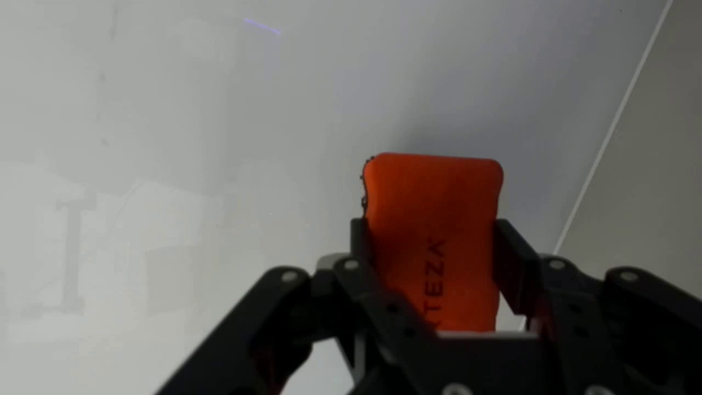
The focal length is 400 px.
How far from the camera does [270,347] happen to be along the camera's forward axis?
0.316 ft

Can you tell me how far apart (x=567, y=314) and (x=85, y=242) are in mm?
228

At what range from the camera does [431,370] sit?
0.07 m

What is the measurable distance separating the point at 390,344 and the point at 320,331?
0.04m

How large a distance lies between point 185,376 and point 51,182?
0.559 feet

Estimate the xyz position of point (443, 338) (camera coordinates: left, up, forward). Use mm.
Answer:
(-21, -33, 95)

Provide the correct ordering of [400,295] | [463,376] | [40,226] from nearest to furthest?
[463,376] → [400,295] → [40,226]

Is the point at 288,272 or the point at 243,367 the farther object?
the point at 288,272

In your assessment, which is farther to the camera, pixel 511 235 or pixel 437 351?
pixel 511 235

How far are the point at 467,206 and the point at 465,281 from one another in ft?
0.10

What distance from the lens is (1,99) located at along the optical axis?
7.13 inches

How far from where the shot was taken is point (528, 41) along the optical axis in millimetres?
217

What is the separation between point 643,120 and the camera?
0.889ft

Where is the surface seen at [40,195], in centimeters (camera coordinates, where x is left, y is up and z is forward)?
(15.7, 0.2, 20.1)

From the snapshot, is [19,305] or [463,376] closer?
[463,376]

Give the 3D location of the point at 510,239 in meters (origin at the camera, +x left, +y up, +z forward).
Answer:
(-0.056, -0.014, 0.145)

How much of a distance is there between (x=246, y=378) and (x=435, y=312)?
0.299 ft

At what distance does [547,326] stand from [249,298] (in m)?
0.07

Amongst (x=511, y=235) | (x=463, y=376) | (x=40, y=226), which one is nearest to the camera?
(x=463, y=376)

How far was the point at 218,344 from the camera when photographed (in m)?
0.09

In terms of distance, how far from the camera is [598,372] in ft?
0.24

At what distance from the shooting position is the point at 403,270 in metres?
0.15

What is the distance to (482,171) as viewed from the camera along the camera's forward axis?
0.16 m
